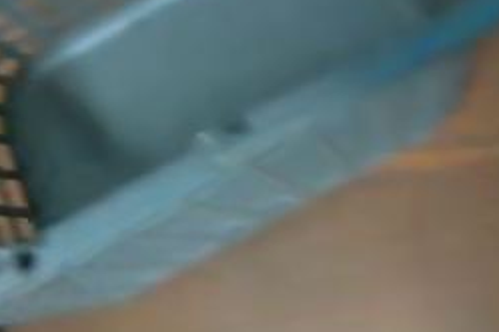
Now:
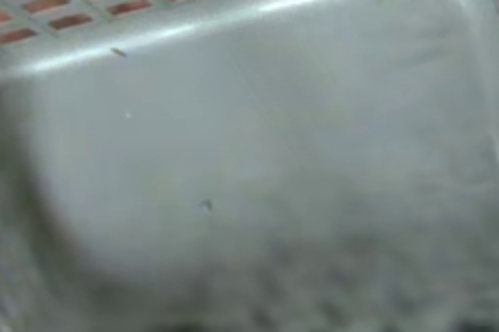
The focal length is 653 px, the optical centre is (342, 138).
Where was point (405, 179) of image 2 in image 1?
[341, 36]
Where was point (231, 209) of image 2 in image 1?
[235, 92]
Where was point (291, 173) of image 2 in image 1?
[268, 57]
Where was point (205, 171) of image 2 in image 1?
[211, 75]
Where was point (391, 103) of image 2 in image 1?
out of view
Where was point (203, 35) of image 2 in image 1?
out of view
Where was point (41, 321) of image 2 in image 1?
hidden
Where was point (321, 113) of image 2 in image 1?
[277, 15]
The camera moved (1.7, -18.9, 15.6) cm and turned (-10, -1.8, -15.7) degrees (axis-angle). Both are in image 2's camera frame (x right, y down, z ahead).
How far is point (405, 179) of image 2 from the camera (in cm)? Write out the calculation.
Same point in image 1: (341, 36)
Lens distortion: small
Without the rotation = (341, 36) rotated by (10, 1.8, 15.7) degrees = (407, -77)
Parallax in y = -77 − 179 = -256 px
Pixels from centre = -77 − 138 = -215 px
Depth = (focal length × move down − pixels from centre × move ahead) / parallax = (653 × (-18.9) − (-215) × 15.6) / (-256) = (-12341.7 − (-3354)) / (-256) = -8987.7 / (-256) = 35.1 cm
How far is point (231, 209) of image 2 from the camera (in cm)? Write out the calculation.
Same point in image 1: (235, 92)
Lens distortion: small
Without the rotation = (235, 92) rotated by (10, 1.8, 15.7) degrees = (285, -49)
Parallax in y = -49 − 209 = -258 px
Pixels from centre = -49 − 138 = -187 px
Depth = (focal length × move down − pixels from centre × move ahead) / parallax = (653 × (-18.9) − (-187) × 15.6) / (-258) = (-12341.7 − (-2917.2)) / (-258) = -9424.5 / (-258) = 36.5 cm
